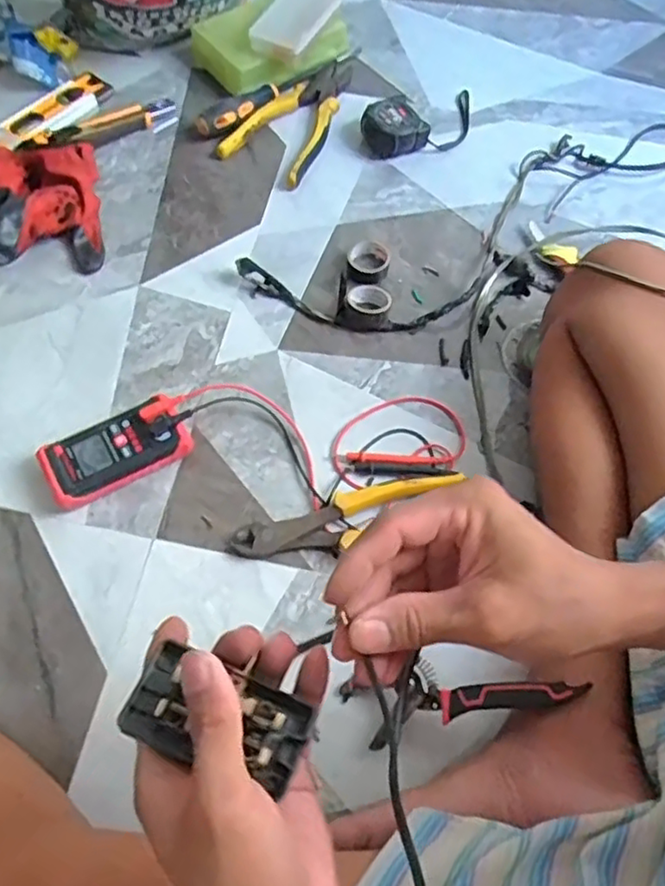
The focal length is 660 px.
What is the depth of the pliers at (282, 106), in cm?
77.6
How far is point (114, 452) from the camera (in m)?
0.553
